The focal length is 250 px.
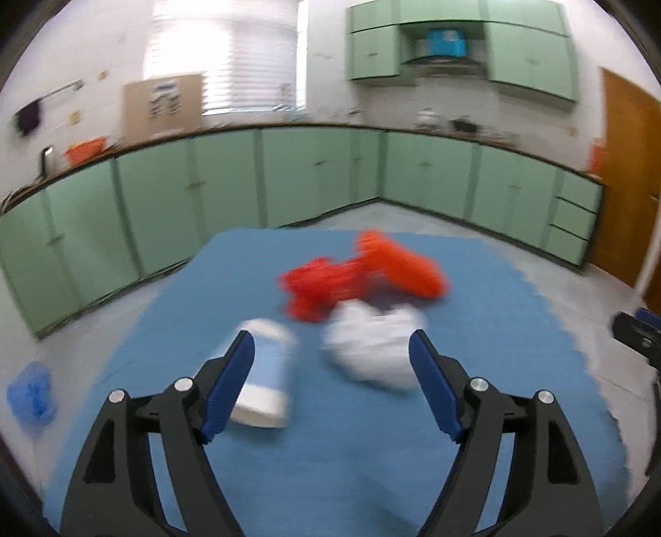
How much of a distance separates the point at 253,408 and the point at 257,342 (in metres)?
0.05

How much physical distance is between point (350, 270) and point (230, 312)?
145mm

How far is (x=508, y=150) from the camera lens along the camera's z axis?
1437 millimetres

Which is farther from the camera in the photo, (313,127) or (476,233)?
(476,233)

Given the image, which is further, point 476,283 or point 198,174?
point 198,174

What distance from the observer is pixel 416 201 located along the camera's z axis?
222.7cm

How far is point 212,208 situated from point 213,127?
1.560ft

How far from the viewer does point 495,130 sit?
5.041 ft

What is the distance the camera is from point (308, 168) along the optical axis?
67.60 inches

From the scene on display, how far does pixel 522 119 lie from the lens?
5.045 feet

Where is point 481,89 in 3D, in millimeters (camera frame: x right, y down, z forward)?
(1452, -1786, 1684)

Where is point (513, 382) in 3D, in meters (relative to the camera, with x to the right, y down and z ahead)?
(0.168, 0.103, 0.175)

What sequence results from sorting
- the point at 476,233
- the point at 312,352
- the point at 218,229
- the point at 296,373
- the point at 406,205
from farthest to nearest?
the point at 406,205, the point at 476,233, the point at 218,229, the point at 312,352, the point at 296,373

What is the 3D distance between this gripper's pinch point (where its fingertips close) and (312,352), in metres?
0.10

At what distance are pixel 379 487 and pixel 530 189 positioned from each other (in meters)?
2.11

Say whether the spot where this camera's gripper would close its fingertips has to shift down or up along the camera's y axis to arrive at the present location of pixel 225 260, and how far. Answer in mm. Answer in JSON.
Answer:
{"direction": "up", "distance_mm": 52}

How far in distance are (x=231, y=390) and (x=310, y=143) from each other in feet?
6.00

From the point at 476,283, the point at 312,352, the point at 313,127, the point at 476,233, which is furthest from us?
the point at 476,233

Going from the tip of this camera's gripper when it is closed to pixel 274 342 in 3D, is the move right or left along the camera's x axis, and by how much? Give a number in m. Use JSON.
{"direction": "left", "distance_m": 0.044}

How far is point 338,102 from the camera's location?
2.27 meters

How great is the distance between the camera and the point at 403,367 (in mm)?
176

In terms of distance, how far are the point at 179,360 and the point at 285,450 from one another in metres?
0.14

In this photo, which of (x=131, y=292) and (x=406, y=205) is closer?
(x=131, y=292)

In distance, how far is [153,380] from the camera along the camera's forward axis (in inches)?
7.05

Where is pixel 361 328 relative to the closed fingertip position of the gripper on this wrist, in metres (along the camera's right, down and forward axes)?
(0.024, 0.012, 0.075)

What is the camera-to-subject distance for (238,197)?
143.0 centimetres

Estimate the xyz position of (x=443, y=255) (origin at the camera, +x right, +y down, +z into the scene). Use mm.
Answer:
(180, -26, 389)
